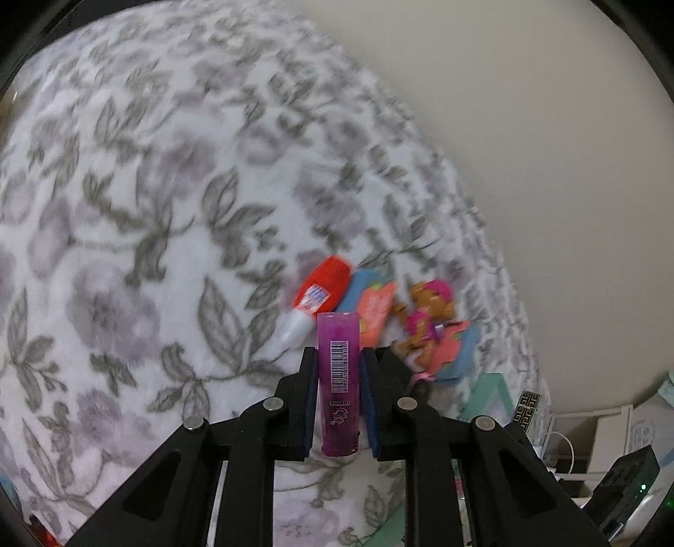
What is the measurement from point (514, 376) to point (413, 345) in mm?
291

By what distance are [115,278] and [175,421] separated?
0.098 m

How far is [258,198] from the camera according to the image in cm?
18.6

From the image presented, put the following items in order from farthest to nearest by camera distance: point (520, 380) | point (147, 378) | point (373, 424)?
1. point (520, 380)
2. point (147, 378)
3. point (373, 424)

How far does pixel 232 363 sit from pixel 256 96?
254mm

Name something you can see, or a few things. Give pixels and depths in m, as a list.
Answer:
- floral bedspread (127, 253): 0.128 m

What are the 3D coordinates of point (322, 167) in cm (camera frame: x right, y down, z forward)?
(-1.3, -11.5, 22.4)

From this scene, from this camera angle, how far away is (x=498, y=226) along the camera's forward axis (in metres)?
0.390

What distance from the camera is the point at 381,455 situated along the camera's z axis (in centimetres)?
6.3

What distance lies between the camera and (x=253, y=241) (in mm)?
178

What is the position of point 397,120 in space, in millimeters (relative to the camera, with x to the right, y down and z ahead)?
(93, -255, 324)

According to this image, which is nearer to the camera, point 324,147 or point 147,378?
point 147,378

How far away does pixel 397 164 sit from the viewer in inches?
11.35

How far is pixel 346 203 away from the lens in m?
0.230

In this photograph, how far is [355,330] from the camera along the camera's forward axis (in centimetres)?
11.8

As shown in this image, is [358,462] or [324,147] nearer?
[358,462]

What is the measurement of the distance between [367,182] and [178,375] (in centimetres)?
23.6

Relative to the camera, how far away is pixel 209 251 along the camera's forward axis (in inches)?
6.28
